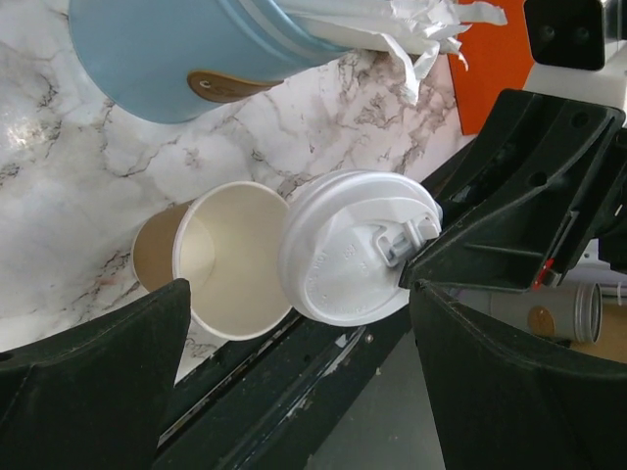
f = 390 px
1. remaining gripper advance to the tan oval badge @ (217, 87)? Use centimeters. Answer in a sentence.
The tan oval badge @ (217, 87) lies ahead of the gripper tips, along the gripper axis, by 11 cm.
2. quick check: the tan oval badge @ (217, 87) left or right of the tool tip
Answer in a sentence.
Measured against the claw, the tan oval badge @ (217, 87) lies left.
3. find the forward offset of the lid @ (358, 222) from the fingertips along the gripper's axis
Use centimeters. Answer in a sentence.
Counting only the direction the gripper points, the lid @ (358, 222) is ahead of the jaw tips by 3 cm.
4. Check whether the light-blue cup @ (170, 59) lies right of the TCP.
no
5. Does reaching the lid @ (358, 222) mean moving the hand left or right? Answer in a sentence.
To reach the lid @ (358, 222), the hand has to go right.
